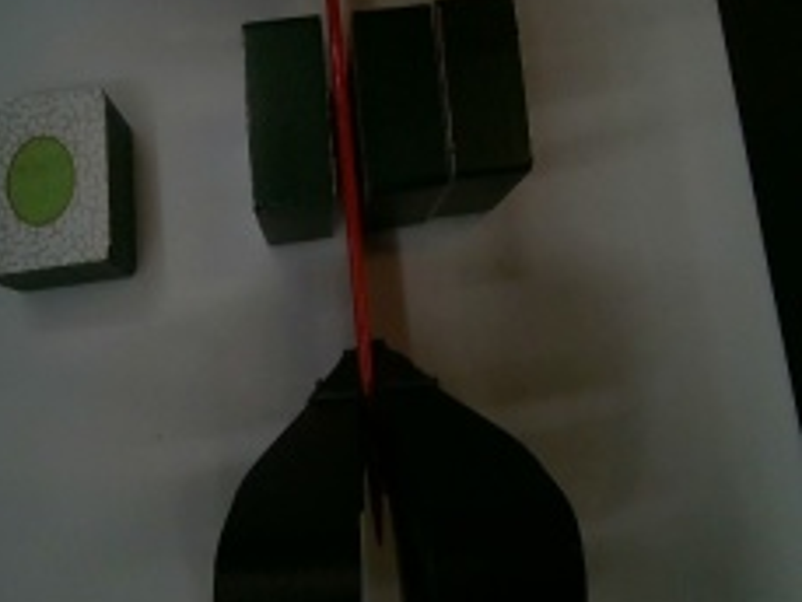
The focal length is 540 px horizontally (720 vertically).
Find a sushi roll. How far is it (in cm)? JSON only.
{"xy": [390, 113], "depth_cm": 12.3}
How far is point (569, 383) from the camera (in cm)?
15.7
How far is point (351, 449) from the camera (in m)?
0.093
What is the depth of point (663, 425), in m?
0.158
